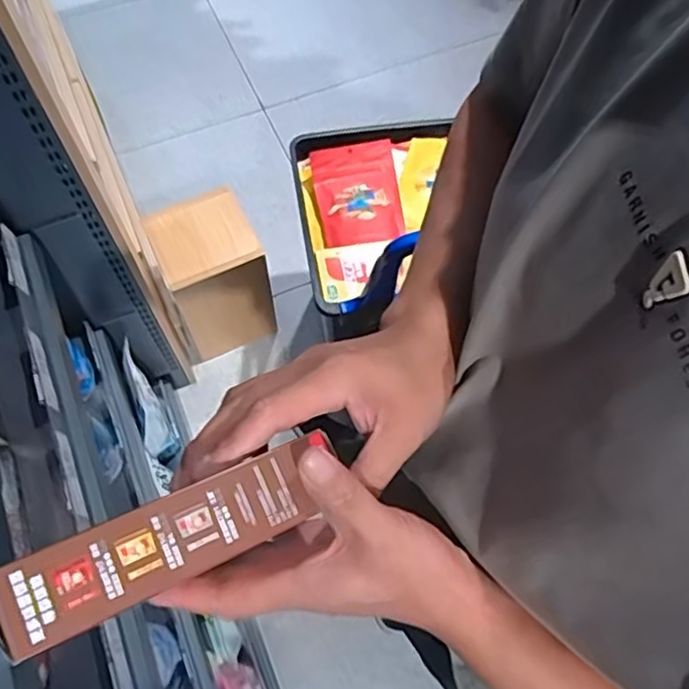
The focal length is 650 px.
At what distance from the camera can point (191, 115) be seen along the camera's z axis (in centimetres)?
189.3

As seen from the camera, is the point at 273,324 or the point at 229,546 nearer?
the point at 229,546

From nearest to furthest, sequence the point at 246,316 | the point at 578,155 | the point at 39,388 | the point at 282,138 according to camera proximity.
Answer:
the point at 578,155 → the point at 39,388 → the point at 246,316 → the point at 282,138

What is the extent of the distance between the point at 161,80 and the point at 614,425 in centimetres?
197.6

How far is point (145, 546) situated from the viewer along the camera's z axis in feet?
0.902

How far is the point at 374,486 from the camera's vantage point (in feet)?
1.113

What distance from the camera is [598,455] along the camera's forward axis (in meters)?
0.270

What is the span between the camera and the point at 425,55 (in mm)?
1982

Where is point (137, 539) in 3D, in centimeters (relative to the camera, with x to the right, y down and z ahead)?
(-8.8, 8.3, 27.5)

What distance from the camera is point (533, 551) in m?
0.303

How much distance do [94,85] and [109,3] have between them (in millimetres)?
430

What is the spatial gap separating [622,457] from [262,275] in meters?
1.167

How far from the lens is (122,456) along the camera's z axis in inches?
41.43

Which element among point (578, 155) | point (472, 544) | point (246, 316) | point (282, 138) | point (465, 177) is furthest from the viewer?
point (282, 138)

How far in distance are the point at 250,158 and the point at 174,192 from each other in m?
0.245

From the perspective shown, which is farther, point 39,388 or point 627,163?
point 39,388

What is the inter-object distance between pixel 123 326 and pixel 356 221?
0.477 meters

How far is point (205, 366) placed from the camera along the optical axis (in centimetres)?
158.6

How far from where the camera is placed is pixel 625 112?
0.259 metres

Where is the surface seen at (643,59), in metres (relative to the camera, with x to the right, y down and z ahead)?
(0.121, -0.115, 0.262)

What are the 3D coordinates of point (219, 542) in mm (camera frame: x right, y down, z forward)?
(-55, 88, 287)

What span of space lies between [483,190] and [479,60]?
174.3 centimetres

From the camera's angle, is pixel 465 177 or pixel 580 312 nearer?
pixel 580 312
